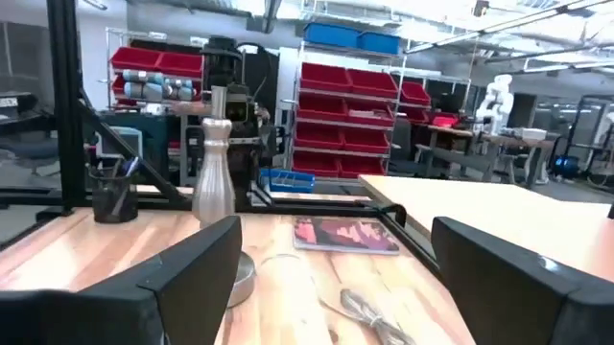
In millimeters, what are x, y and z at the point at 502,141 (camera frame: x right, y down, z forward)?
(1912, -320, 3028)

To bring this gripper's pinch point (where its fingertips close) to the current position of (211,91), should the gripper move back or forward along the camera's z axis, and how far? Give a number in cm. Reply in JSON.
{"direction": "forward", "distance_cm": 28.6}

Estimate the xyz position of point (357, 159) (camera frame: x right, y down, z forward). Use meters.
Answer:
(0.577, -0.167, 3.634)

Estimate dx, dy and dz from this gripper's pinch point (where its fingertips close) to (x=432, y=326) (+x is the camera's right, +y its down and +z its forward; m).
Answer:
(0.159, 0.190, 0.311)

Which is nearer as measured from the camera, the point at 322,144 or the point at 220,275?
the point at 220,275

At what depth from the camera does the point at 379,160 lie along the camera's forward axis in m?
3.63

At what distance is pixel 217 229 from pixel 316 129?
349.1cm

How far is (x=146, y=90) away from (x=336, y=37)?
78.81 inches

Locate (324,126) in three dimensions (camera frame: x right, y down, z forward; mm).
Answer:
(190, -545, 3538)

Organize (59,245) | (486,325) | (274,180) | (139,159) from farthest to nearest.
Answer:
(274,180)
(139,159)
(59,245)
(486,325)

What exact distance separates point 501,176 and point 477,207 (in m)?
3.04

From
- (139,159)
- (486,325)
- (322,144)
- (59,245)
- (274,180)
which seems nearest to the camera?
(486,325)

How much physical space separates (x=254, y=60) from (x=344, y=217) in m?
3.67

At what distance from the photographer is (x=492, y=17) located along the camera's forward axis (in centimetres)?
441.5

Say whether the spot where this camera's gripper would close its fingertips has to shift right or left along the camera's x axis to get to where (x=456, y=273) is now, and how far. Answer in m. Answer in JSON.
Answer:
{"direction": "right", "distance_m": 0.033}

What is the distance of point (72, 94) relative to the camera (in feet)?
2.07

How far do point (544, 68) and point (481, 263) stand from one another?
246.16 inches

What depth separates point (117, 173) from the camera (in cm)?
63.3

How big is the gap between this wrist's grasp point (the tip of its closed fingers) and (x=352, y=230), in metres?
0.60

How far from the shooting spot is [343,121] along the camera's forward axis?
11.401 feet

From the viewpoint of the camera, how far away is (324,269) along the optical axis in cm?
53.5

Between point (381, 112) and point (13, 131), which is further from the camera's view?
point (381, 112)

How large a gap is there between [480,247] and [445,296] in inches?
18.87

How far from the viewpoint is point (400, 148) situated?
12.457 ft

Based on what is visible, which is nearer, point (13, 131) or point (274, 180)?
point (13, 131)

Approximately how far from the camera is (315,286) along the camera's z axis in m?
0.48

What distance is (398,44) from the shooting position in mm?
3382
